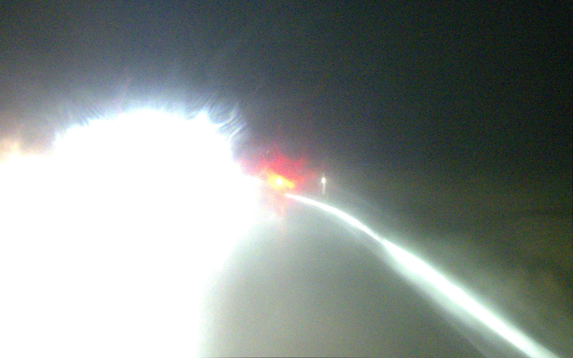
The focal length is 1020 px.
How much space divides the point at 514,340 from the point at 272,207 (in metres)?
16.4

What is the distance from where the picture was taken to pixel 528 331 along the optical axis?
8.60 metres

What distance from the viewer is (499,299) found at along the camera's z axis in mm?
10301

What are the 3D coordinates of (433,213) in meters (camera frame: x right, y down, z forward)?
(3.77, 0.96, 25.86)

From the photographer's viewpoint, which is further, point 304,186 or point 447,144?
point 447,144

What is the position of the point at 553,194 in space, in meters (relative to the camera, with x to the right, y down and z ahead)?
(6.54, 0.45, 24.86)

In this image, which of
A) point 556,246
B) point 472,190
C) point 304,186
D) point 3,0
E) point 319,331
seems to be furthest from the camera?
point 3,0

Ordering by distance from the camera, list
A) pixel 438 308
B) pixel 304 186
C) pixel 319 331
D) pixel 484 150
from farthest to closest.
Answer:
1. pixel 484 150
2. pixel 304 186
3. pixel 438 308
4. pixel 319 331

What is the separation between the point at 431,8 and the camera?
30.4m

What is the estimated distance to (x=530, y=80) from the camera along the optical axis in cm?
2828

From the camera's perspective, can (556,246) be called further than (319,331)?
Yes

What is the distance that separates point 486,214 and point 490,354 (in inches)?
661

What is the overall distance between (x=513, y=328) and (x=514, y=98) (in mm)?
20810

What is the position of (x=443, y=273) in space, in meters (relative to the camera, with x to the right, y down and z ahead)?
(2.10, 1.29, 13.50)

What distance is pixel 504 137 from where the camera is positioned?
32.6 metres

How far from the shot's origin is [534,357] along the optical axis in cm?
797

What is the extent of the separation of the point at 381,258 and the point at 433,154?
88.4 ft

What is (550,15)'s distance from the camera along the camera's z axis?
2899 centimetres

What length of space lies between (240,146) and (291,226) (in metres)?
2.31

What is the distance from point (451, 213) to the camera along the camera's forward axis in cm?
2582

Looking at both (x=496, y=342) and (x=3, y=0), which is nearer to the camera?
(x=496, y=342)

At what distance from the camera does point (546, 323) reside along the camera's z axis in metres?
8.58

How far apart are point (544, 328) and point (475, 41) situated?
24.5 metres
